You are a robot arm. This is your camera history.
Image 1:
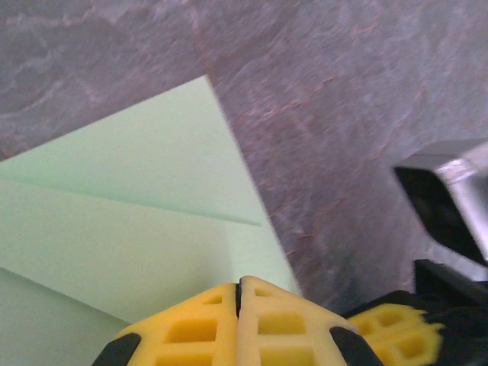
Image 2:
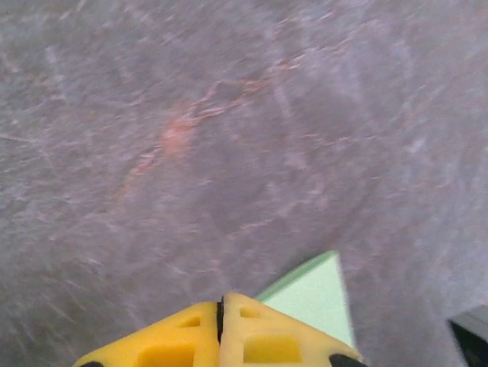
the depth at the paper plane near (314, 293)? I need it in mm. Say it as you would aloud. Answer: One hundred sixty-eight millimetres
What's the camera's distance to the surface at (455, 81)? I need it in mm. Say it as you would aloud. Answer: Three hundred thirty-six millimetres
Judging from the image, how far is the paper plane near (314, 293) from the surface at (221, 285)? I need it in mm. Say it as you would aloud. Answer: Fifty-four millimetres
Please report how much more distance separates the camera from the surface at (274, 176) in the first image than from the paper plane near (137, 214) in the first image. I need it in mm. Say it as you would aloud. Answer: Thirty-six millimetres
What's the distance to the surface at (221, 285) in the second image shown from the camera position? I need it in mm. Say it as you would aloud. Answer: One hundred thirty-six millimetres
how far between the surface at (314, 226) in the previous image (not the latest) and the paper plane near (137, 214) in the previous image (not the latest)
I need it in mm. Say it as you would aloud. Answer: Eighty-five millimetres
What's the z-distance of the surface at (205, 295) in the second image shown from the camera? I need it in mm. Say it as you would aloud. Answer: One hundred thirty-one millimetres
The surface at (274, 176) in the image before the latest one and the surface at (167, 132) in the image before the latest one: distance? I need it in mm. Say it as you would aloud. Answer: Fifty-one millimetres
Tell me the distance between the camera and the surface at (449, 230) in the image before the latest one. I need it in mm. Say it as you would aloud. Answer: One hundred seventeen millimetres
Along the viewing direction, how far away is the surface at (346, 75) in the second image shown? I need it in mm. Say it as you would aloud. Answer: Two hundred seven millimetres
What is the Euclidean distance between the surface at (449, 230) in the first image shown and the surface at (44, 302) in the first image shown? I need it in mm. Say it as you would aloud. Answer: One hundred forty millimetres
